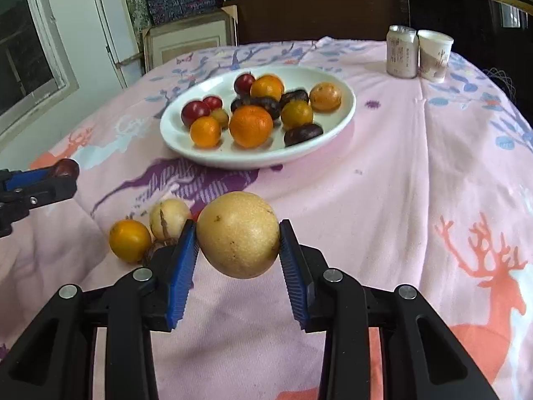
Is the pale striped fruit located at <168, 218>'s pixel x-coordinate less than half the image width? yes
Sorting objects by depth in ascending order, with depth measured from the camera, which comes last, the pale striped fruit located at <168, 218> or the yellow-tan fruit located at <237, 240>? the pale striped fruit
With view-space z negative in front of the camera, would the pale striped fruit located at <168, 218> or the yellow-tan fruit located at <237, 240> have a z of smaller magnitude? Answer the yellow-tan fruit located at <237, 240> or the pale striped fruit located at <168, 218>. the yellow-tan fruit
